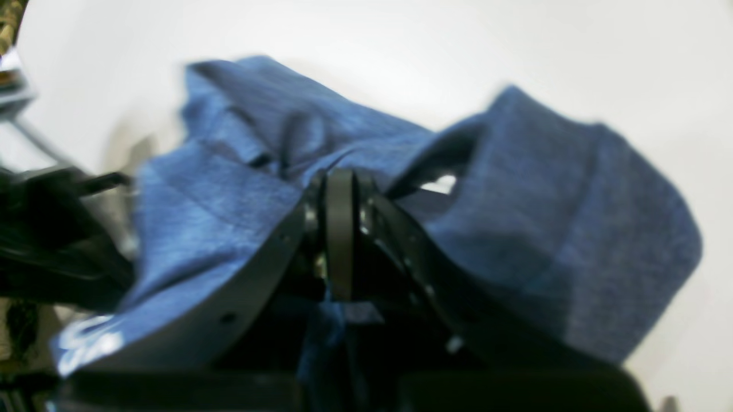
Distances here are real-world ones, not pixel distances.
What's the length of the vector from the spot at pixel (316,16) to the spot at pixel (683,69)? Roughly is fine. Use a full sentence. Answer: Measured point to point, the spot at pixel (316,16) and the spot at pixel (683,69) are 0.16 m apart.
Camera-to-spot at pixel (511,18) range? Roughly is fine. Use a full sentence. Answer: The estimated depth of the spot at pixel (511,18) from the camera is 0.13 m.
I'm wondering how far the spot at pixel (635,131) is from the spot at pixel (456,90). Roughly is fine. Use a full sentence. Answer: The estimated distance from the spot at pixel (635,131) to the spot at pixel (456,90) is 0.06 m.
